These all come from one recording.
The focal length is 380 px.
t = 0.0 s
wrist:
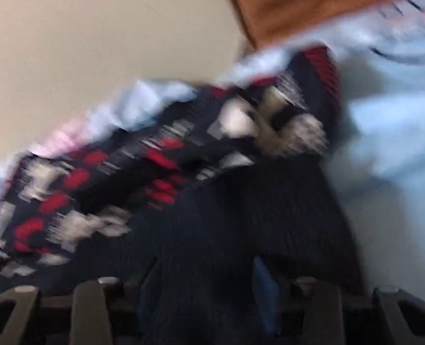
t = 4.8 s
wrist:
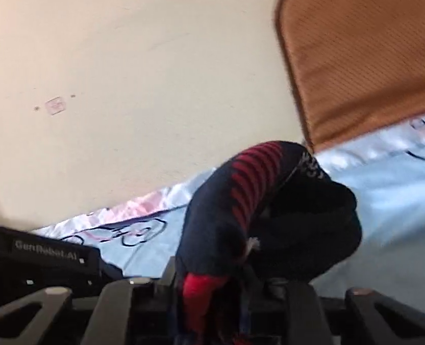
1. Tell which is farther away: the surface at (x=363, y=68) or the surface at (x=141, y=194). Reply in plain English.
Looks like the surface at (x=141, y=194).
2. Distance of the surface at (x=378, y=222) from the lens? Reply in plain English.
Estimated at 306 millimetres.
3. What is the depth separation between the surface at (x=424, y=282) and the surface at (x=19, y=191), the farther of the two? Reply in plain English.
The surface at (x=19, y=191) sits 489 millimetres further back.
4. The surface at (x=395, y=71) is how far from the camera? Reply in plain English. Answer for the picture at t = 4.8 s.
The depth is 464 millimetres.
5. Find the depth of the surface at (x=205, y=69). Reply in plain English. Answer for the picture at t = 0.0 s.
That's 489 millimetres.
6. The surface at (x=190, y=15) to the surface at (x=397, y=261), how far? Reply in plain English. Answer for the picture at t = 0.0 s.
Looks like 395 millimetres.
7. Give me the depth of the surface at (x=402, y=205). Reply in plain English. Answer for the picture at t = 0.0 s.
Close to 166 millimetres.
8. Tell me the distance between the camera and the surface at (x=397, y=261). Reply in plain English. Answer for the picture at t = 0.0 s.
Roughly 145 millimetres from the viewpoint.
